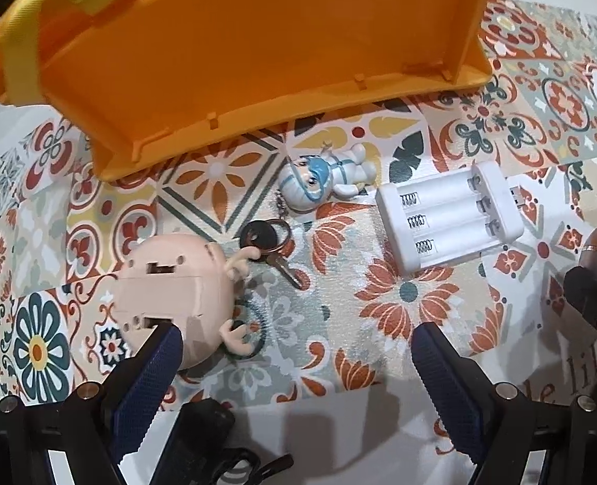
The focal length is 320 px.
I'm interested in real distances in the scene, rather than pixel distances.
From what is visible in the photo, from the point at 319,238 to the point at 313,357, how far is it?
2.50 inches

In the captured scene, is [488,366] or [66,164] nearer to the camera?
[488,366]

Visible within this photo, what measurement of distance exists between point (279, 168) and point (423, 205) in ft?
0.28

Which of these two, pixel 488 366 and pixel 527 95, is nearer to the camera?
pixel 488 366

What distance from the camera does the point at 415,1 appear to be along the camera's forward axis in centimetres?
11.7

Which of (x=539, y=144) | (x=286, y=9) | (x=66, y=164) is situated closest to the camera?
(x=286, y=9)

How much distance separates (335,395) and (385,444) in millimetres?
40

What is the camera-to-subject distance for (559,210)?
153mm

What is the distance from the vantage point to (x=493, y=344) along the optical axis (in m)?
0.14

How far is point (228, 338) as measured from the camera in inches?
5.38

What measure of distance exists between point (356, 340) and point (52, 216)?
0.847 feet

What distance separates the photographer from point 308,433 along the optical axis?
0.15 meters

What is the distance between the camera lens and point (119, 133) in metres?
0.17

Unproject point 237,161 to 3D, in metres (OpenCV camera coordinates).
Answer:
(-0.039, -0.051, 0.194)

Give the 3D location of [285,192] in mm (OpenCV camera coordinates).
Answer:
(-7, -25, 159)

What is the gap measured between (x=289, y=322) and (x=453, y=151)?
0.460 ft

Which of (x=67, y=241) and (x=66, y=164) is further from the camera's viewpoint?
(x=66, y=164)

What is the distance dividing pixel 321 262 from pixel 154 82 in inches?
5.24

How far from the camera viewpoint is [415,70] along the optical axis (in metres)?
0.17

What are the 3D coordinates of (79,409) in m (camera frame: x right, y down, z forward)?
(-0.057, 0.044, 0.060)

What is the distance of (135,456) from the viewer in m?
0.15

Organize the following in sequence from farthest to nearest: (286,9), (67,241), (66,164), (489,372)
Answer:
(66,164)
(67,241)
(489,372)
(286,9)

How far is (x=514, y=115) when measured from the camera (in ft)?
0.57
